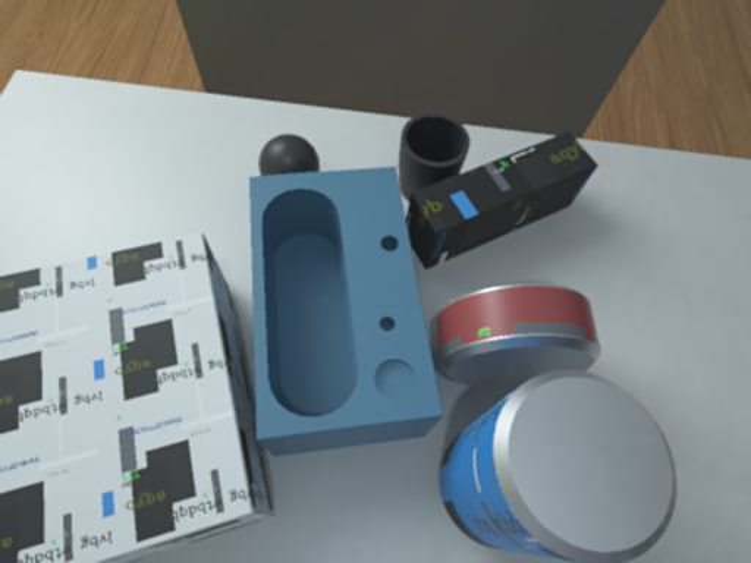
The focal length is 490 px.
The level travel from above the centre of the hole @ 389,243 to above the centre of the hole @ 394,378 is 3.0 in.
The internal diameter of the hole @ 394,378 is 0.8 in.
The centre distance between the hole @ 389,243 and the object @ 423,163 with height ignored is 3.7 in.
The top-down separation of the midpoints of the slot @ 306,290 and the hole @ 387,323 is 1.8 in.
